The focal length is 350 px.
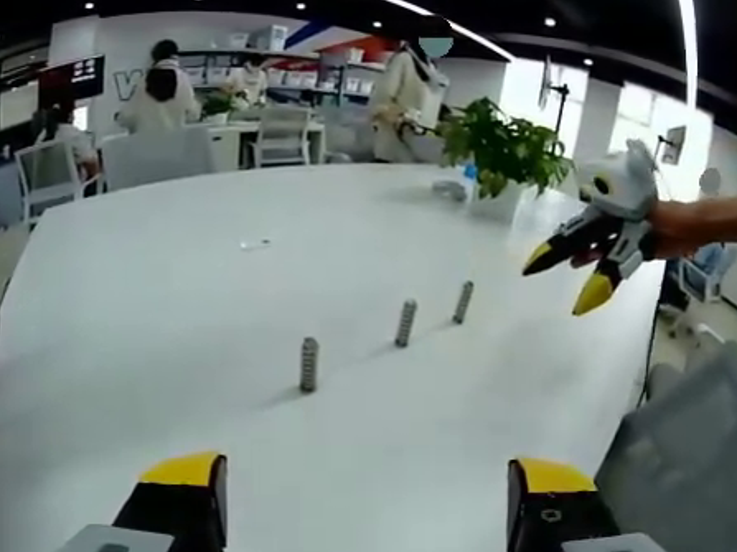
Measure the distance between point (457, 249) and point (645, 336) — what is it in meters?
0.41

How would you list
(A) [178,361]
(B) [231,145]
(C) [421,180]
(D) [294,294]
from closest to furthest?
(A) [178,361] → (D) [294,294] → (C) [421,180] → (B) [231,145]

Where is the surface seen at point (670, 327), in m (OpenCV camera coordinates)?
(2.720, 0.396, 2.241)

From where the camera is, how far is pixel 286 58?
4.80m

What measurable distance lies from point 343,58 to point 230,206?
388.0cm

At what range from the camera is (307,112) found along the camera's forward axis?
290.8cm

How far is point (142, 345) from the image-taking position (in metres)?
0.32

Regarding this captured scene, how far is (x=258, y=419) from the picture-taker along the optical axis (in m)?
0.27

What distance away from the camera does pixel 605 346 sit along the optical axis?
0.44 metres

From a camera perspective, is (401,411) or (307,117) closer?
(401,411)

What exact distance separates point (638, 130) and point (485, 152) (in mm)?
5063

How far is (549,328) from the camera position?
464 millimetres

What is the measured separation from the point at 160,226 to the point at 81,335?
36.0 centimetres

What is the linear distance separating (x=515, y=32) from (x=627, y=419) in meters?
6.00

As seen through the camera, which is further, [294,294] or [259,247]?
[259,247]

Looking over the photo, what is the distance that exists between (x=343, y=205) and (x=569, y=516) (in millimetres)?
826

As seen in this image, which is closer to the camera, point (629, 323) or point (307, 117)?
point (629, 323)

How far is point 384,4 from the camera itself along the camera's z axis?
4459 millimetres

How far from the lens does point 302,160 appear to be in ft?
10.14

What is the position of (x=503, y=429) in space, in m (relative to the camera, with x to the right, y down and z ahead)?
(0.130, 0.145, 0.292)

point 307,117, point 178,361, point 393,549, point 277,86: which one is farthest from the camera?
point 277,86

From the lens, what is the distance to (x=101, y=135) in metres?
3.85

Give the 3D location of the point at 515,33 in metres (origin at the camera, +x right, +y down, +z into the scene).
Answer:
(2.314, -3.972, 4.260)
